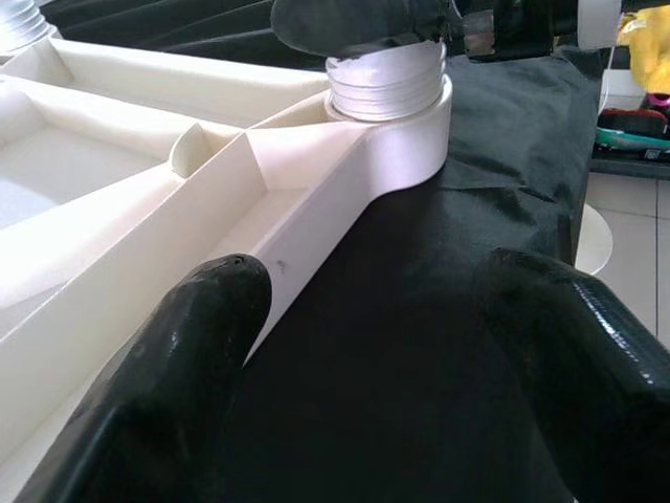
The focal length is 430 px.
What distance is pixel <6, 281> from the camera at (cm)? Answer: approx. 17.6 cm
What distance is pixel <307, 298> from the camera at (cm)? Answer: approx. 18.0 cm
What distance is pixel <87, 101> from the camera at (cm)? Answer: approx. 25.2 cm
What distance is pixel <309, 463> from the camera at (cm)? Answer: approx. 13.6 cm
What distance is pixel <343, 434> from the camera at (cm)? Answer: approx. 14.0 cm
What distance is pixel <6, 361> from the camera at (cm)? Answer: approx. 12.5 cm
